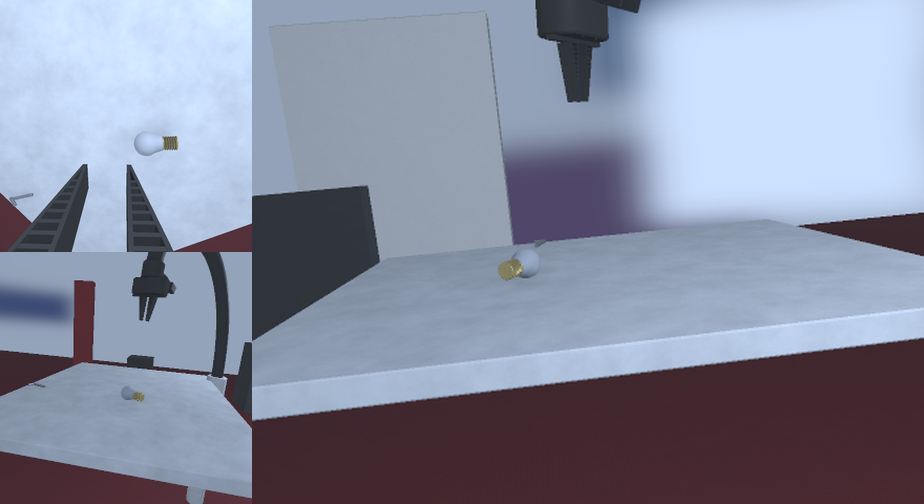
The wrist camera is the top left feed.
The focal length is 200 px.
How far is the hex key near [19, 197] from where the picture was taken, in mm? 447 millimetres
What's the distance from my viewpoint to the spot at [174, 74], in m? 0.333 metres
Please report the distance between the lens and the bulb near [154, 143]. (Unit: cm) 34.2 centimetres
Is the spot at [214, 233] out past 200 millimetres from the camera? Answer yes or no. Yes
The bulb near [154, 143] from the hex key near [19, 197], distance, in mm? 335 millimetres
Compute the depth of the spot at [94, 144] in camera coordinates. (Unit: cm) 39.2 centimetres
